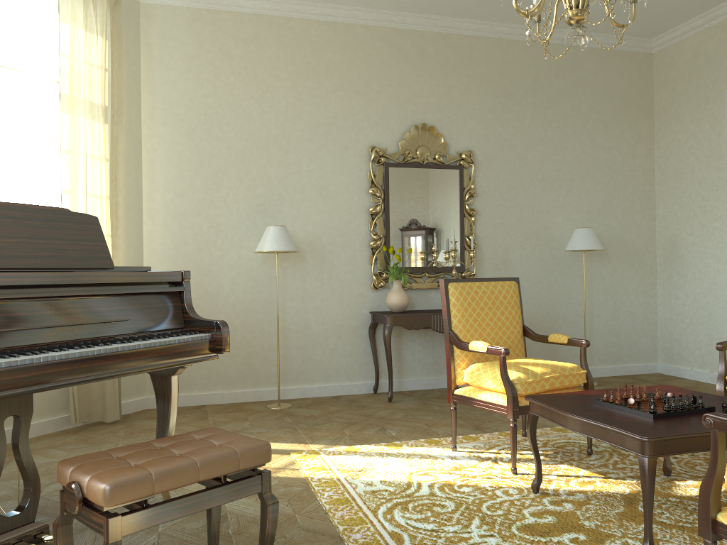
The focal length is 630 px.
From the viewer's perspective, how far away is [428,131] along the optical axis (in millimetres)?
6118

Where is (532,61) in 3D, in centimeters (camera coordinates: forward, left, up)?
(646, -173, 217)

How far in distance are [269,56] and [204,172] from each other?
1.22m

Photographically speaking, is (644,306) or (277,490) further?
(644,306)

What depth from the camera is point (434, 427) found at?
4584 mm

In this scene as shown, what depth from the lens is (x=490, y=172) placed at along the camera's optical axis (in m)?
6.33

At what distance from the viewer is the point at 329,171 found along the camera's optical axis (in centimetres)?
586

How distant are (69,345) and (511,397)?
224 centimetres

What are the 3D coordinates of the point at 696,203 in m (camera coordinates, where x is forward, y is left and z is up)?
(6.34, -3.35, 0.70)

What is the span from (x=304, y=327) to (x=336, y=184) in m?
1.36

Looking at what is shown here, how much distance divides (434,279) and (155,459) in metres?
4.41

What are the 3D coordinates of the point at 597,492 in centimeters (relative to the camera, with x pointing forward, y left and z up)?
(317, -118, -111)

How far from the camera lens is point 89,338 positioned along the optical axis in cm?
264

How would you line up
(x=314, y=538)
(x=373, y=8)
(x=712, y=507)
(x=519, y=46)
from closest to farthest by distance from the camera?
(x=712, y=507), (x=314, y=538), (x=373, y=8), (x=519, y=46)

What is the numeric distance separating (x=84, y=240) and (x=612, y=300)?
18.2 ft

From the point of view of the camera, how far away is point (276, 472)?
3.60 m

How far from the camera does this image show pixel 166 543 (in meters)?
2.65

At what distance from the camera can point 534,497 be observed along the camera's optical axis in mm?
3109

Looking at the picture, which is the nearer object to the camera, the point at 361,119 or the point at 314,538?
the point at 314,538

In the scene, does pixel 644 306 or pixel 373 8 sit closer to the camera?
pixel 373 8

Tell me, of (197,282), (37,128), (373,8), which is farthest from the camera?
(373,8)

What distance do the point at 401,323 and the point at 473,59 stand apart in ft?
9.17

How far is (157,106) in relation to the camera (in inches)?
214
